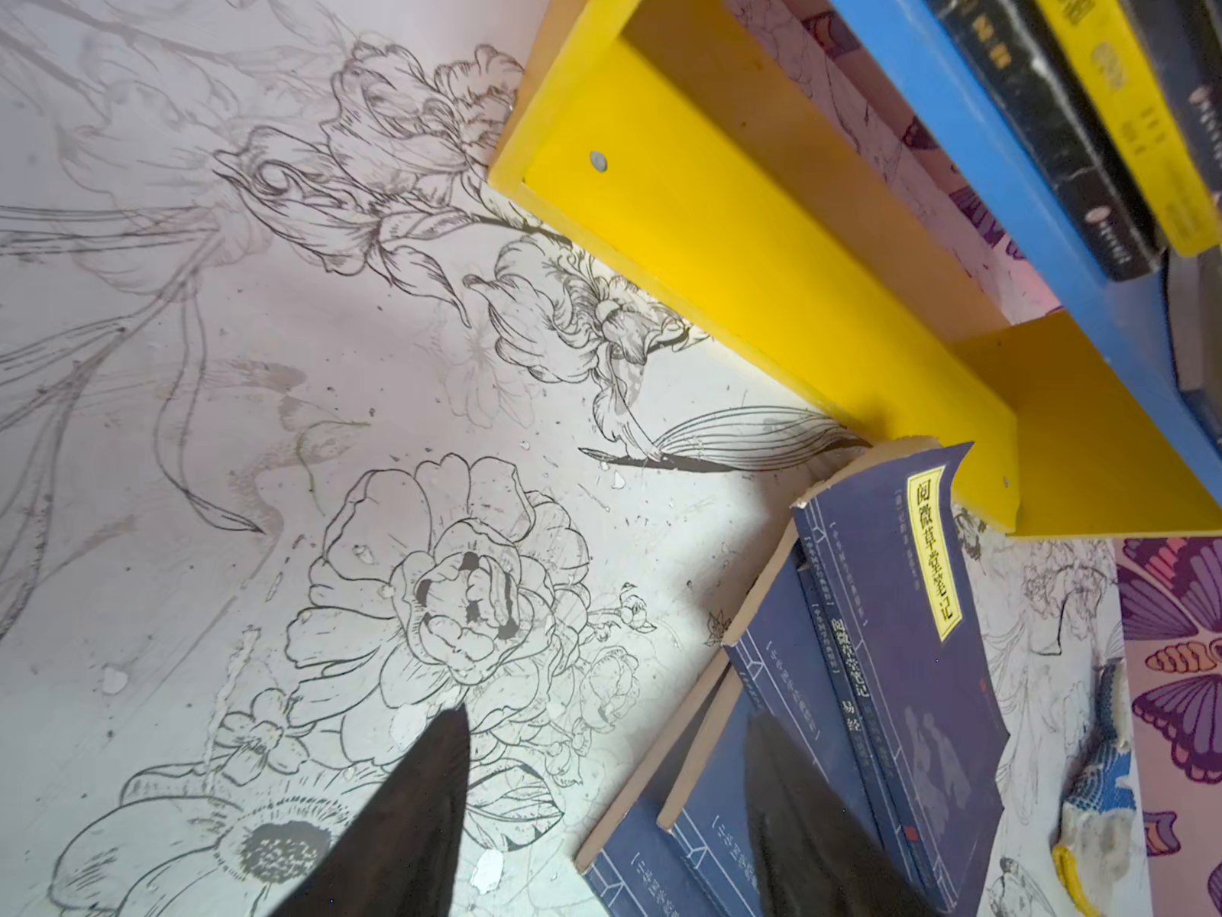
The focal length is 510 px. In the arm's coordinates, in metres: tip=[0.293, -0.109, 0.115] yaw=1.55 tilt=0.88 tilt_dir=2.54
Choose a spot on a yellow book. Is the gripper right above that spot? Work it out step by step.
Yellow book: pixel (1161, 166)
Spot straight below the gripper: (431, 668)
Offset right in the image ~ 0.175 m
Offset up in the image ~ 0.148 m
Image right, in the arm's axes = (cos(yaw), sin(yaw)) = (cos(1.55), sin(1.55)) = (0.021, 1.000)
Image up, in the arm's axes = (-sin(yaw), cos(yaw)) = (-1.000, 0.021)
Move = offset right * image right + offset up * image up = 0.175 * (0.021, 1.000) + 0.148 * (-1.000, 0.021) = (-0.144, 0.178) m
New position = tip + move = (0.293, -0.109) + (-0.144, 0.178) = (0.149, 0.069) m
Distance to move = sqrt((-0.144)**2 + 0.178**2) = 0.229 m
Lined up (within 0.02 m)? 0.229 >= 0.02, so no
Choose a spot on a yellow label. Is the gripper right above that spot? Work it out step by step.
Yellow label: pixel (926, 526)
Spot straight below the gripper: (431, 668)
Offset right in the image ~ 0.264 m
Offset up in the image ~ 0.054 m
Image right, in the arm's axes = (cos(yaw), sin(yaw)) = (cos(1.55), sin(1.55)) = (0.021, 1.000)
Image up, in the arm's axes = (-sin(yaw), cos(yaw)) = (-1.000, 0.021)
Move = offset right * image right + offset up * image up = 0.264 * (0.021, 1.000) + 0.054 * (-1.000, 0.021) = (-0.048, 0.265) m
New position = tip + move = (0.293, -0.109) + (-0.048, 0.265) = (0.245, 0.156) m
Distance to move = sqrt((-0.048)**2 + 0.265**2) = 0.269 m
Lined up (within 0.02 m)? 0.269 >= 0.02, so no
